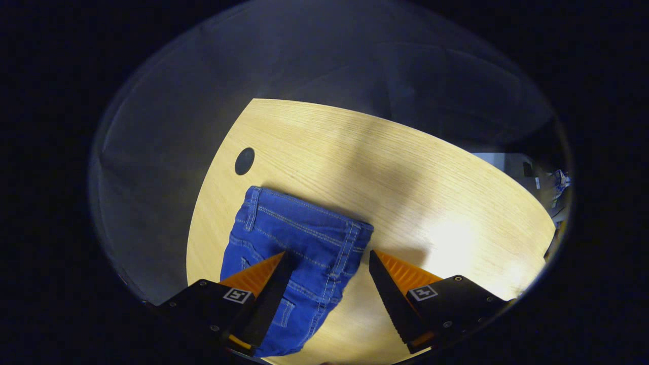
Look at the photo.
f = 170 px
Camera distance of the spot at pixel (195, 186)? [mm]
I'd estimate 309 mm.
Depth difference? the spot at pixel (280, 227) vs. the spot at pixel (334, 284). [mm]
Around 34 mm, I think.
What's the depth of the spot at pixel (449, 204) in this frame? [mm]
Depth: 116 mm.
Estimate how far from the lens the spot at pixel (218, 177) is. [mm]
Its depth is about 291 mm.
which is nearer, the spot at pixel (325, 262) or the spot at pixel (255, 269)
The spot at pixel (255, 269) is closer to the camera.
What's the length of the vector from the spot at pixel (334, 284) to the spot at pixel (255, 269)? [mm]
approx 73 mm
